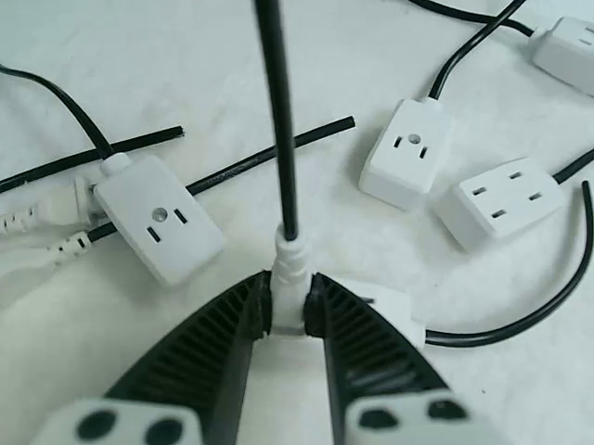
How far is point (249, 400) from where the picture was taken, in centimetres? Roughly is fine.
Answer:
Roughly 16 cm
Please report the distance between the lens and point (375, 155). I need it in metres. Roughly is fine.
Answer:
Roughly 0.19 m
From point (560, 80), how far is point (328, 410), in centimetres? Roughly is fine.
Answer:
Roughly 23 cm
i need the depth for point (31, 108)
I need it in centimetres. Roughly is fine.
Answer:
Roughly 21 cm
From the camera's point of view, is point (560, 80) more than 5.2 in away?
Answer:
Yes
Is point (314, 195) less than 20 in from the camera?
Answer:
Yes
